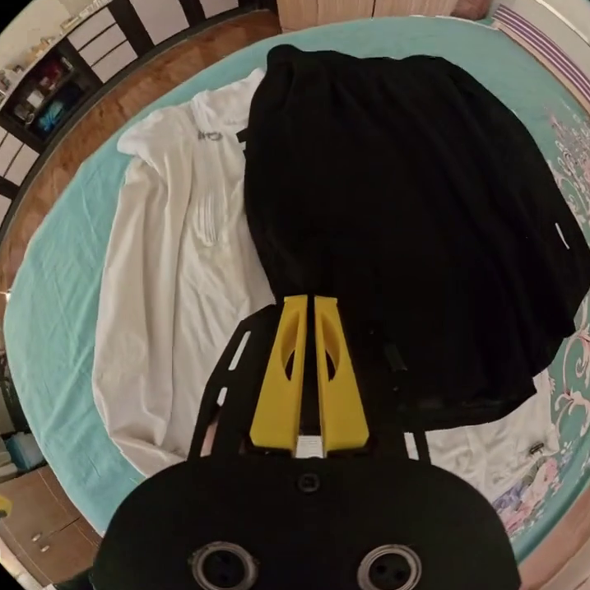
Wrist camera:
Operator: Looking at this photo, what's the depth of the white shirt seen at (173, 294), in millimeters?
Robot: 262 mm
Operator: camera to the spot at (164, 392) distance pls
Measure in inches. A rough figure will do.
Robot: 10 in
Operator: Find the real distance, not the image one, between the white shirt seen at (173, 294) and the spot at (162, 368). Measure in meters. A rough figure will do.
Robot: 0.09 m
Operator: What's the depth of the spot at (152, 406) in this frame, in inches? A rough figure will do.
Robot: 10 in
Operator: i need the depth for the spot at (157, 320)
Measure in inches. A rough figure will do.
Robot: 10 in
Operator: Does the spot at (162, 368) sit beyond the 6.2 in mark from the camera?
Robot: yes
